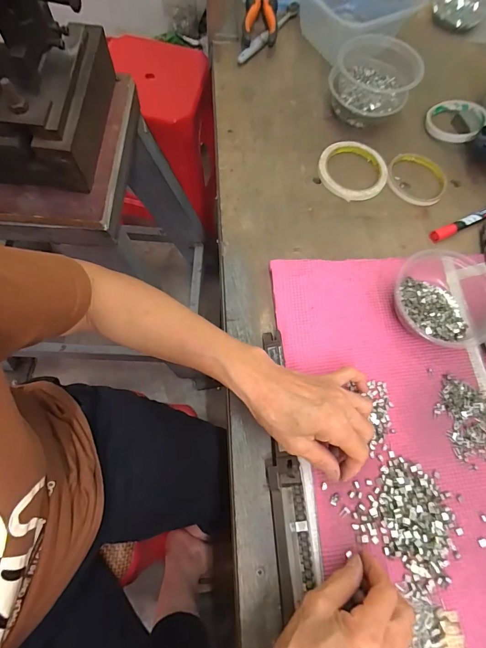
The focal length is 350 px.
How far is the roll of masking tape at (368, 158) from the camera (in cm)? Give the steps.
Endpoints: (317, 171), (387, 171)
Real span ≈ 10.0 cm
Span in pixels = 387 − 317 = 70 px
Distance = focal length × real span / span in pixels = 350 × 10.0 / 70 = 50.0 cm
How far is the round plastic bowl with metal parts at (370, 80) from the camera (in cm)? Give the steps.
Endpoints: (328, 77), (423, 77)
Real span ≈ 13.9 cm
Span in pixels = 423 − 328 = 95 px
Distance = focal length × real span / span in pixels = 350 × 13.9 / 95 = 51.2 cm
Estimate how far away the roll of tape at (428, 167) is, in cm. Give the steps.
Endpoints: (387, 181), (447, 181)
Real span ≈ 8.6 cm
Span in pixels = 447 − 387 = 60 px
Distance = focal length × real span / span in pixels = 350 × 8.6 / 60 = 50.2 cm
